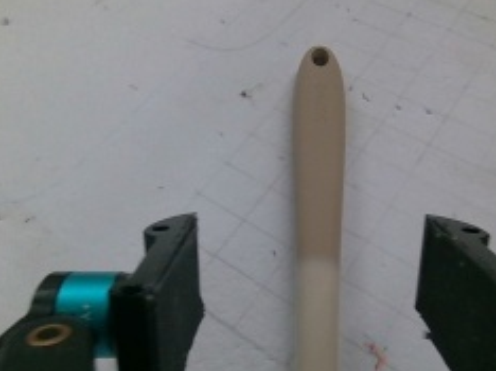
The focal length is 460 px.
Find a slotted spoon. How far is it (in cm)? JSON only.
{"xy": [316, 261], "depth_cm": 17.9}
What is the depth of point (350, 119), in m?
0.217
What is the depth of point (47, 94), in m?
0.234
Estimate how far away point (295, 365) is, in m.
0.162
